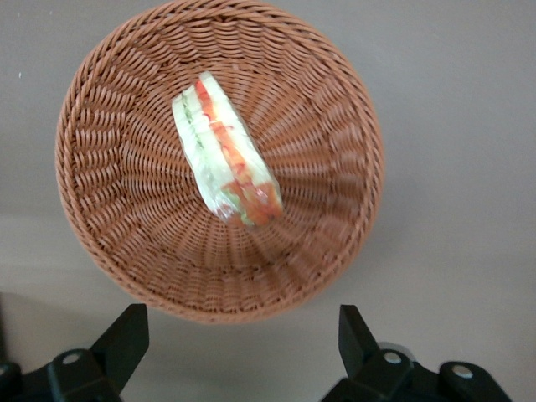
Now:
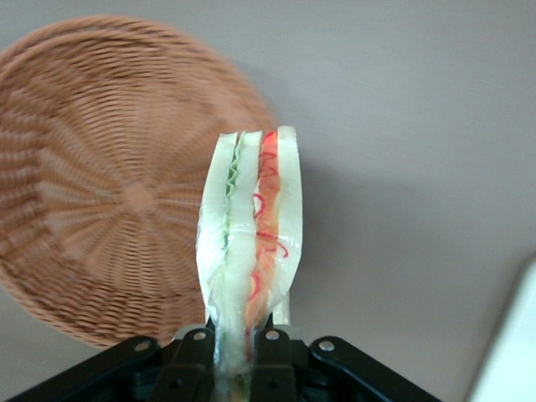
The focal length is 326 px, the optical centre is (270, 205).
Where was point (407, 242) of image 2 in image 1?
[479, 170]
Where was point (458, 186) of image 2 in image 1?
[520, 107]
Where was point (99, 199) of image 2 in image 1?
[184, 183]
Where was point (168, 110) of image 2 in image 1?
[241, 84]
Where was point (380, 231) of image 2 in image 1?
[452, 164]
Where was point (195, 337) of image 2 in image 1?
on the gripper
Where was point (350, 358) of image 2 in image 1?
on the gripper
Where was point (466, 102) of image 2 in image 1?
[519, 24]
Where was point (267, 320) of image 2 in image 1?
on the gripper
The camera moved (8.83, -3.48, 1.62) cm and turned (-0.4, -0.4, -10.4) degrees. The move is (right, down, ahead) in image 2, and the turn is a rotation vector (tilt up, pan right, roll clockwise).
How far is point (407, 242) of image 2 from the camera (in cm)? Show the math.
In image 1: (479, 170)
Lens distortion: small
With the camera's turn undone = (479, 170) rotated by (0.4, 0.4, 10.4) degrees = (485, 206)
Parallax in x = 485 - 407 = 78 px
Pixels from centre = 485 - 270 = 215 px
Depth = (focal length * move right - pixels from centre * move ahead) / parallax = (326 * 8.83 - 215 * 1.62) / 78 = (2878.58 - 348.3) / 78 = 2530.28 / 78 = 32.4 cm
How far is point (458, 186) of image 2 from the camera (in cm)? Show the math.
In image 1: (520, 107)
Lens distortion: small
With the camera's turn undone = (520, 107) rotated by (0.4, 0.4, 10.4) degrees = (538, 151)
Parallax in x = 538 - 458 = 80 px
Pixels from centre = 538 - 270 = 268 px
Depth = (focal length * move right - pixels from centre * move ahead) / parallax = (326 * 8.83 - 268 * 1.62) / 80 = (2878.58 - 434.16) / 80 = 2444.42 / 80 = 30.6 cm
